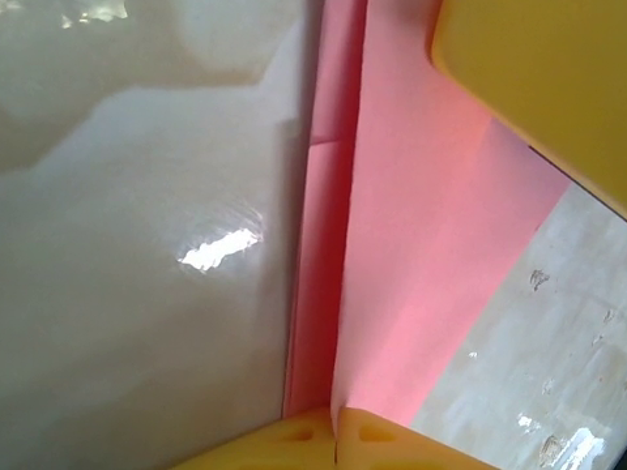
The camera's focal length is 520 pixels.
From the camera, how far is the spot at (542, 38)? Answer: about 5.5 centimeters
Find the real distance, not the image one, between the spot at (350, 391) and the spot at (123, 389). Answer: about 4.4 centimeters
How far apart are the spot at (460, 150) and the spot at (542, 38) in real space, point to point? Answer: about 3.8 centimeters
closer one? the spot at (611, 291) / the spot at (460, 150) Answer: the spot at (460, 150)
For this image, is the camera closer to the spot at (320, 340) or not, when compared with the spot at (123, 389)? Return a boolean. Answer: false
